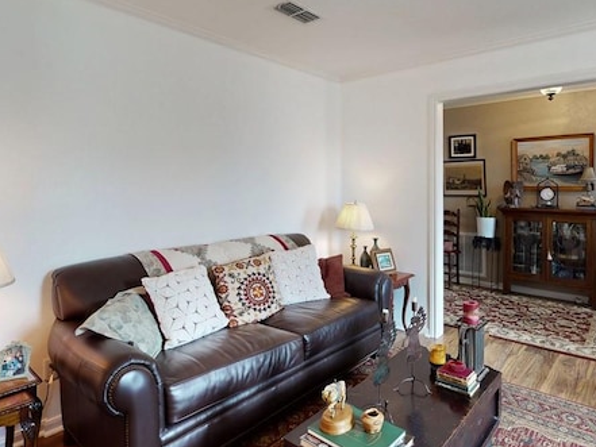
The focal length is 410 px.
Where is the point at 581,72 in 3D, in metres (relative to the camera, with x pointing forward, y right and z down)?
(2.62, 1.95, -1.04)

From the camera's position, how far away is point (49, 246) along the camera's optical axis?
2403 millimetres

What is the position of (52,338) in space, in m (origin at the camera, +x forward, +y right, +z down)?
(2.10, -1.18, 0.56)

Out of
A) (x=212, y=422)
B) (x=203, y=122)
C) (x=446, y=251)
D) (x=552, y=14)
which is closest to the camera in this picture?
(x=212, y=422)

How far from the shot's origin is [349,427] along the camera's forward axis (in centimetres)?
139

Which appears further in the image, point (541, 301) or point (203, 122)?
point (541, 301)

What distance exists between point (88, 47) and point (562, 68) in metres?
3.07

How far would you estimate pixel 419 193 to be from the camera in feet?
11.7

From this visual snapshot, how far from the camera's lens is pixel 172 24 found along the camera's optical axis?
2.86 metres

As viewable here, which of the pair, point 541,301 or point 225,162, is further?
point 541,301

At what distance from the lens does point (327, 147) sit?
4084 mm

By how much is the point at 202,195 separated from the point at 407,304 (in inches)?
80.4

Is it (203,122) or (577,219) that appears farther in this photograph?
(577,219)

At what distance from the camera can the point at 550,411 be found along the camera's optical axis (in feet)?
7.26

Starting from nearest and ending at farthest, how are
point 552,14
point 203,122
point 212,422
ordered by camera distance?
point 212,422, point 552,14, point 203,122

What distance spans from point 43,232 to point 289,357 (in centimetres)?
150

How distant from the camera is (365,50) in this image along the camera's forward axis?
325 cm

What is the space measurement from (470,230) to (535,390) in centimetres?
318

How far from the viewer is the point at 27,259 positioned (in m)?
2.33

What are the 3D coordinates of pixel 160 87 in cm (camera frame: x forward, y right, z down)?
(286, -90, -90)

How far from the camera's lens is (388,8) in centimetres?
250

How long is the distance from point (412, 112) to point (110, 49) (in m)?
2.34

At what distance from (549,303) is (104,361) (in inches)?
179
